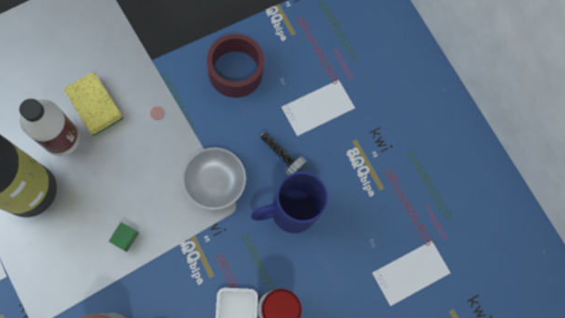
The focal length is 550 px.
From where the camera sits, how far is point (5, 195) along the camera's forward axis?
27.86 inches

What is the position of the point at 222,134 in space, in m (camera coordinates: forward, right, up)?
(0.899, -0.098, 0.040)

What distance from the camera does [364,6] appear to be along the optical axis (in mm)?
981

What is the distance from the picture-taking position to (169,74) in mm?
919

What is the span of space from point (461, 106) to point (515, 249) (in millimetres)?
248

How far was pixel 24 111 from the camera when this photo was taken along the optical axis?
742 millimetres

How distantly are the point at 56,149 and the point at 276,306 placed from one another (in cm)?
41.7

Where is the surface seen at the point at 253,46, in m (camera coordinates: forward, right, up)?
(0.894, -0.048, 0.182)

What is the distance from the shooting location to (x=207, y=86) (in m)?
0.919

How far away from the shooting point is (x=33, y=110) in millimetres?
744

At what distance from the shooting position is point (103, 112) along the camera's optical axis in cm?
86.5

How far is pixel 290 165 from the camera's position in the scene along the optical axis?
2.859 feet

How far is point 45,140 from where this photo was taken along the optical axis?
78.7 centimetres

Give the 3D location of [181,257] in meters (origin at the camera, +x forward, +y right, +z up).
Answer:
(0.843, -0.157, -0.152)
